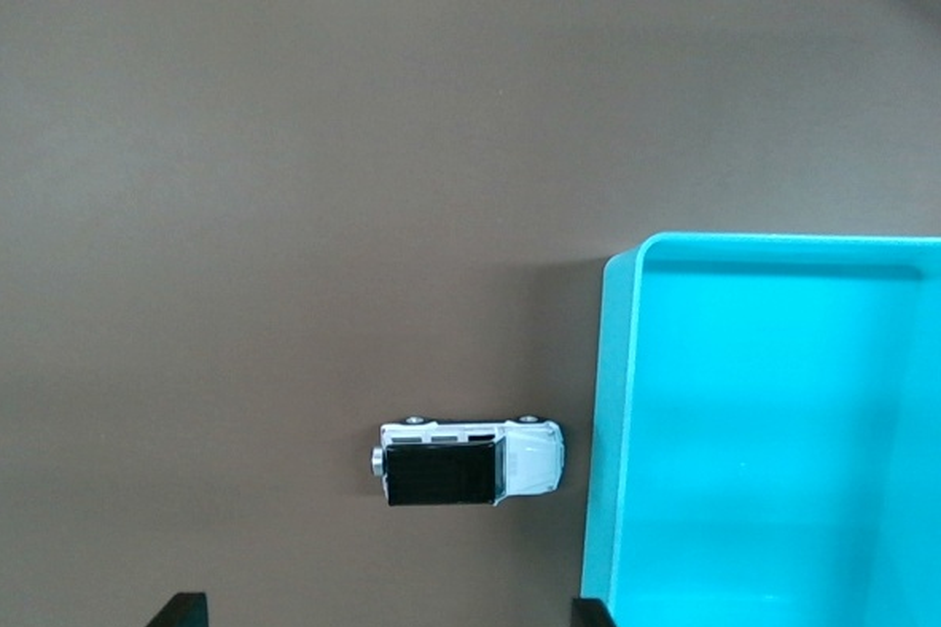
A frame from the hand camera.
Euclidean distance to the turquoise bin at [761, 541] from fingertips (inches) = 15.5
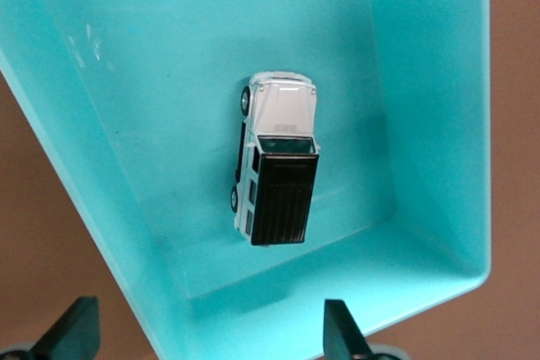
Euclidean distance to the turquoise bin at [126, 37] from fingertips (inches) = 7.3
